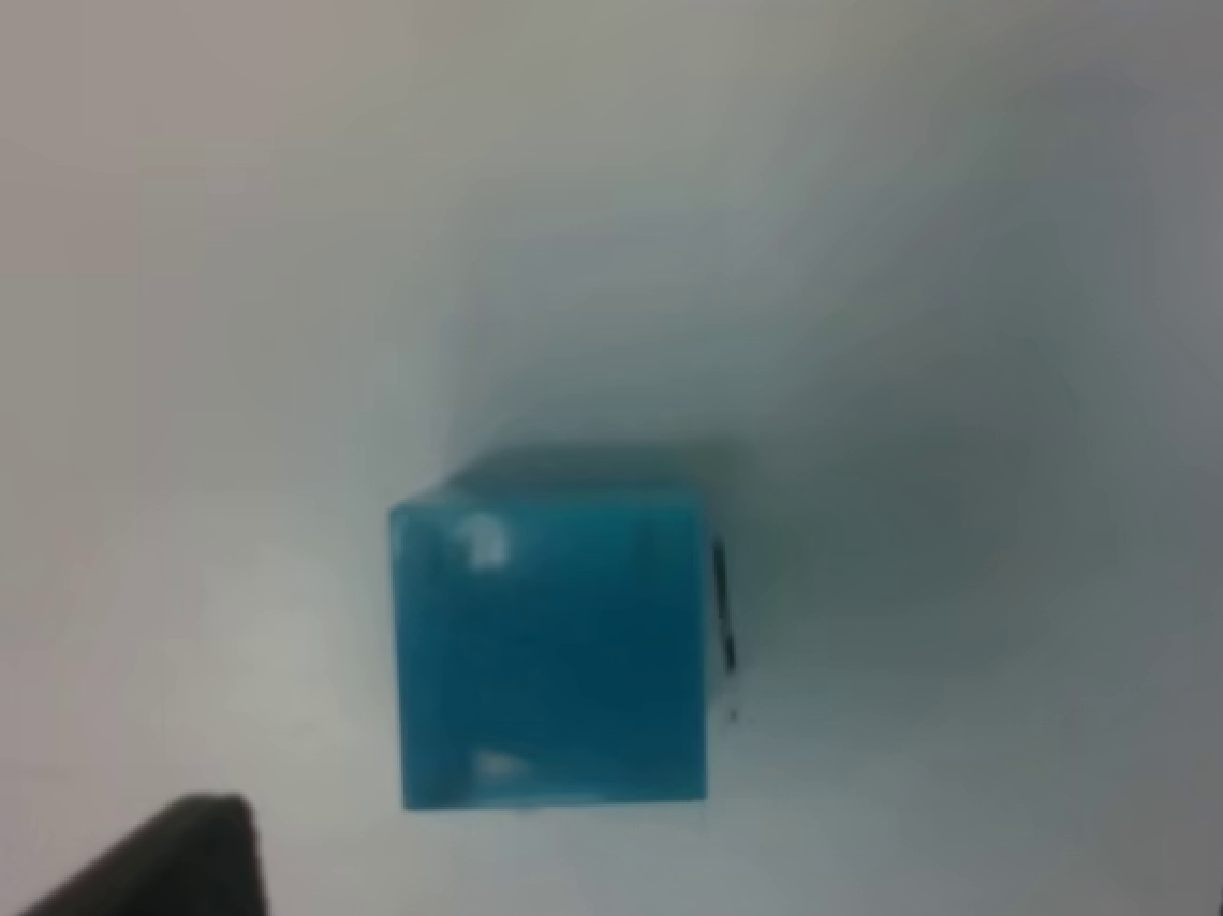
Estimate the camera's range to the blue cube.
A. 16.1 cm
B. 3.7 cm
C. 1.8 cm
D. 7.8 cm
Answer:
A
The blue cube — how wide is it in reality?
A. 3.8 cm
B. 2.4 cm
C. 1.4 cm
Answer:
A
